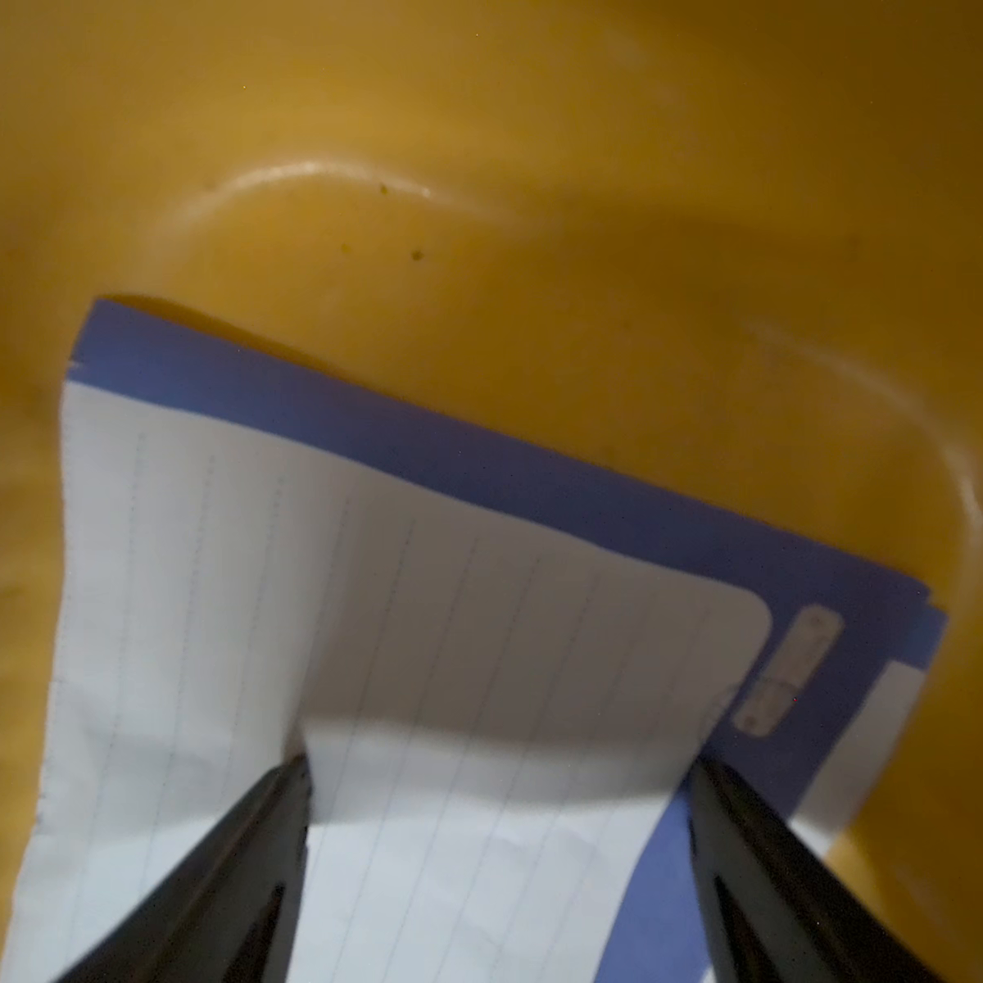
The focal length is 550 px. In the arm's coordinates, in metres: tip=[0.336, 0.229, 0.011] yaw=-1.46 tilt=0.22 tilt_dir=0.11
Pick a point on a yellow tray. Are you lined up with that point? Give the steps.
Yellow tray: pixel (722, 219)
Where the gripper would land: (510, 795)
Gap right in the picture: about 0.027 m
Gap up in the picture: about 0.086 m
Picture right, in the arm's axes = (cos(yaw), sin(yaw)) = (cos(-1.46), sin(-1.46)) = (0.111, -0.994)
Picture up, in the arm's axes = (-sin(yaw), cos(yaw)) = (0.994, 0.111)
Move = gap right * picture right + gap up * picture up = 0.027 * (0.111, -0.994) + 0.086 * (0.994, 0.111) = (0.088, -0.017) m
Goal = tip + move = (0.336, 0.229) + (0.088, -0.017) = (0.424, 0.212) m
Length of the move = sqrt(0.088^2 + (-0.017)^2) = 0.090 m
Lined up (within 0.02 m)? 0.090 >= 0.02, so no
